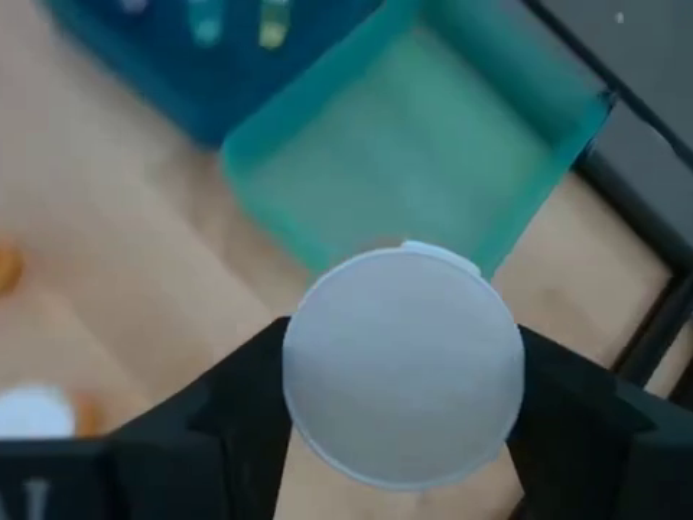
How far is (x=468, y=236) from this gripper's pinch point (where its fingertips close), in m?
0.298

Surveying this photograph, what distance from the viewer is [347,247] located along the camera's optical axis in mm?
363

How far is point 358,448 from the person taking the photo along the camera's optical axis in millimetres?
88

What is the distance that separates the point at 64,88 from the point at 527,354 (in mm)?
381

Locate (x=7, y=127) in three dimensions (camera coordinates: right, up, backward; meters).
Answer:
(-0.236, 0.092, -0.328)

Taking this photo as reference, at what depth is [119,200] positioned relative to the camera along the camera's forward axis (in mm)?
333

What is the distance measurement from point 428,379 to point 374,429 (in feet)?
0.045

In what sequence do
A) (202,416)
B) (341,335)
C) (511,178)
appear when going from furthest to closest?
(511,178) → (341,335) → (202,416)

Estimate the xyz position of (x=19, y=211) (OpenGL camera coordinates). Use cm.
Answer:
(-21.9, 3.2, -31.5)

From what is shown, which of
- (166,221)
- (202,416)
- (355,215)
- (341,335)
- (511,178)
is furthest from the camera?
(511,178)

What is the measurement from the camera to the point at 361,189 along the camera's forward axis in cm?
37.9

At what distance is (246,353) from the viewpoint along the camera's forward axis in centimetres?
8.3

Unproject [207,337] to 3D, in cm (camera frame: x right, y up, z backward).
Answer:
(-9.5, -5.3, -32.3)

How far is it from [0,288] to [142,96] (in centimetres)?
16.5

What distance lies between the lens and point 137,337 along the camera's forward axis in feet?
1.024

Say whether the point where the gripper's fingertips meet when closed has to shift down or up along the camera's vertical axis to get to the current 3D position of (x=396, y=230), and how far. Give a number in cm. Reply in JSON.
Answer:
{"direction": "up", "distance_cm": 4.2}

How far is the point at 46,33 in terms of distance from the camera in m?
0.353

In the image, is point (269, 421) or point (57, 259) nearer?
point (269, 421)

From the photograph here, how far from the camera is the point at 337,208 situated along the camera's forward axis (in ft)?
1.213

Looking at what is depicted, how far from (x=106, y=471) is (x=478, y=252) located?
376 millimetres

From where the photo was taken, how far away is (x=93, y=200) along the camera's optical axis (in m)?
0.329

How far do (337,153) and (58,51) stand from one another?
22.1 cm

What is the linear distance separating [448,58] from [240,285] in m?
0.283

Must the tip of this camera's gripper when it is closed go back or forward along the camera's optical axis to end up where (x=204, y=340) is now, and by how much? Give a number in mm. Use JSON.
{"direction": "forward", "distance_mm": 212}

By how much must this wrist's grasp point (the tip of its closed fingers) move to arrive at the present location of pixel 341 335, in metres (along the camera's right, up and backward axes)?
(-0.013, 0.004, 0.020)

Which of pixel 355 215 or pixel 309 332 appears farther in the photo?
pixel 355 215

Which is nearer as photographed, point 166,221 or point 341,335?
point 341,335
